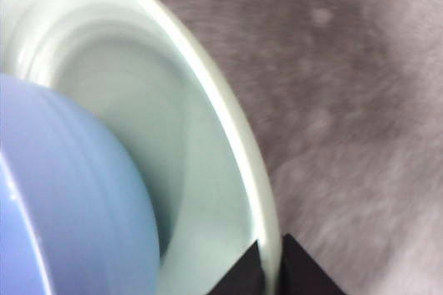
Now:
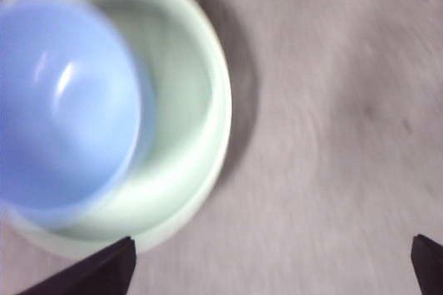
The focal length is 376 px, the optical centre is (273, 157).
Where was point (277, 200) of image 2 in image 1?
out of view
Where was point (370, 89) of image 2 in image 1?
out of view
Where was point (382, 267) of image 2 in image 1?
out of view
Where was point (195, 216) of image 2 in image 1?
out of view
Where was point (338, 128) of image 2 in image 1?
out of view
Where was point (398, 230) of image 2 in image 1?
out of view
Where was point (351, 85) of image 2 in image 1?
out of view
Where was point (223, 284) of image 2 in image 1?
out of view
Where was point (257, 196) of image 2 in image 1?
out of view
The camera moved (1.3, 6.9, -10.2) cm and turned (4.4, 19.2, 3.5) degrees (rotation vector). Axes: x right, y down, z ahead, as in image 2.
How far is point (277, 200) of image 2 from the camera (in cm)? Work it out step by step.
Same point in image 1: out of view, so can't triangulate
Depth by eye ≈ 25.5 cm
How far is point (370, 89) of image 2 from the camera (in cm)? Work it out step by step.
Same point in image 1: out of view, so can't triangulate
Depth by eye ≈ 24.3 cm
